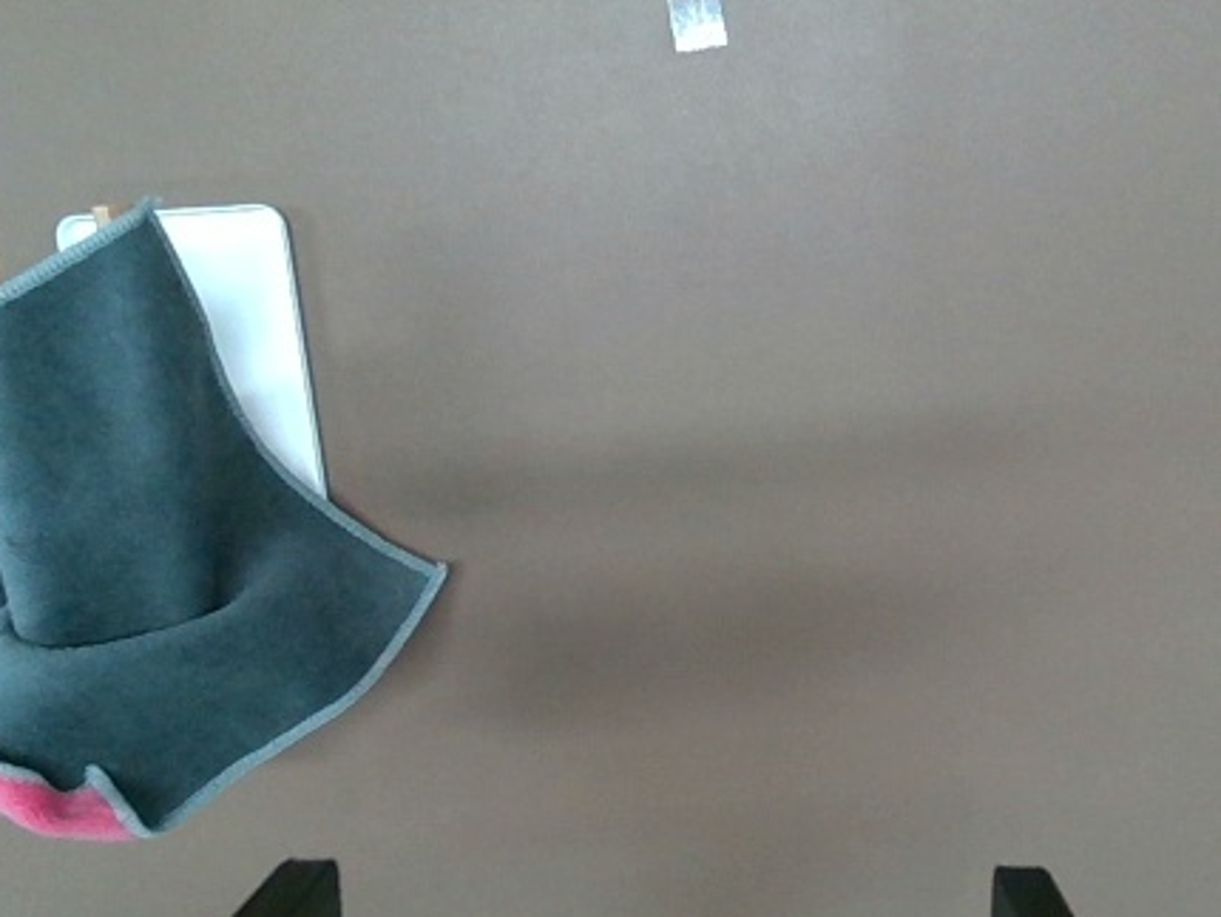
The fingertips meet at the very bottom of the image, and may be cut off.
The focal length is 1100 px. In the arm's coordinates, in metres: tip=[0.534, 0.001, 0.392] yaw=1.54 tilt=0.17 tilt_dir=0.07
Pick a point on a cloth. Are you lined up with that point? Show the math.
Cloth: pixel (168, 611)
Spot straight below the gripper: (706, 394)
Error right in the picture ~ -0.226 m
Error up in the picture ~ -0.068 m
Picture right, in the arm's axes = (cos(yaw), sin(yaw)) = (cos(1.54), sin(1.54)) = (0.031, 1.000)
Picture up, in the arm's axes = (-sin(yaw), cos(yaw)) = (-1.000, 0.031)
Move = error right * picture right + error up * picture up = -0.226 * (0.031, 1.000) + (-0.068) * (-1.000, 0.031) = (0.061, -0.228) m
New position = tip + move = (0.534, 0.001) + (0.061, -0.228) = (0.595, -0.227) m
Distance to move = sqrt(0.061**2 + (-0.228)**2) = 0.236 m
Lined up (within 0.02 m)? 0.236 >= 0.02, so no
